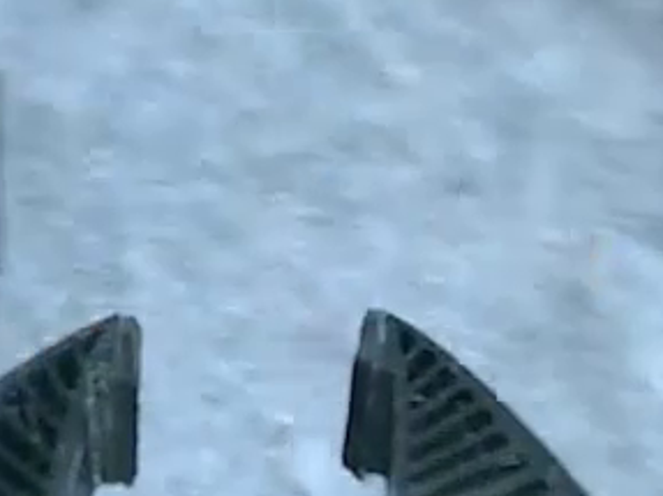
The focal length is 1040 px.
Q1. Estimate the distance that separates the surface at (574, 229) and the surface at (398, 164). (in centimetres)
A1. Straight line: 3.1 centimetres.

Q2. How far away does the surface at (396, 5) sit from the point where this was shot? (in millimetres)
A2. About 178 millimetres from the camera.

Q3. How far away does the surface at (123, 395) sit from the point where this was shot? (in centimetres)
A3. 11.2 centimetres, roughly.

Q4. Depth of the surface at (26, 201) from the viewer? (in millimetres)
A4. Depth: 176 millimetres.

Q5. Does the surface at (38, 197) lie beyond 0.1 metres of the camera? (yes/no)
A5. yes

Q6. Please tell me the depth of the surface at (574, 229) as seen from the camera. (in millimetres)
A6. It's about 179 millimetres away.

